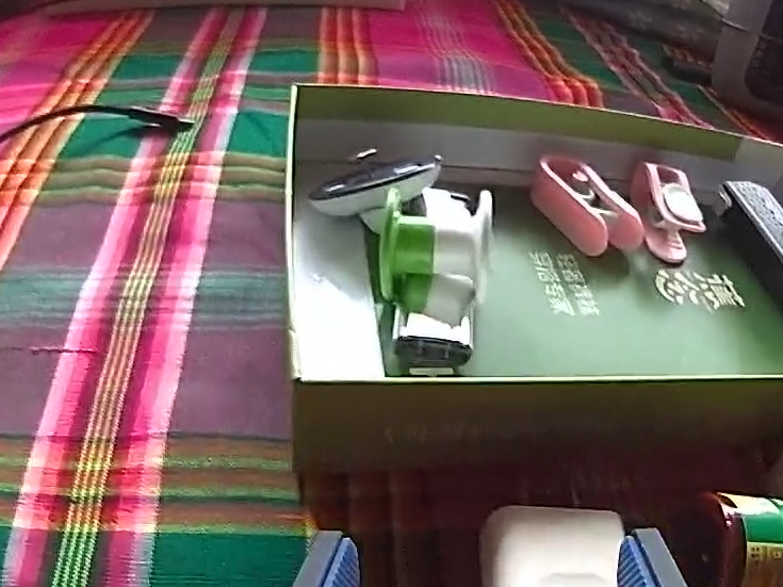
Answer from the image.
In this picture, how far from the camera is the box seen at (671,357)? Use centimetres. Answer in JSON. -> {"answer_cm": 21.7}
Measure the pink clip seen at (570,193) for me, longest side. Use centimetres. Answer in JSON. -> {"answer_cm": 4.8}
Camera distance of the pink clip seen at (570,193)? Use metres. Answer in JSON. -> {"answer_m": 0.237}
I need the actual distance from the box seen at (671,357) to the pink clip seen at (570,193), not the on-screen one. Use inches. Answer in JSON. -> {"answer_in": 2.8}
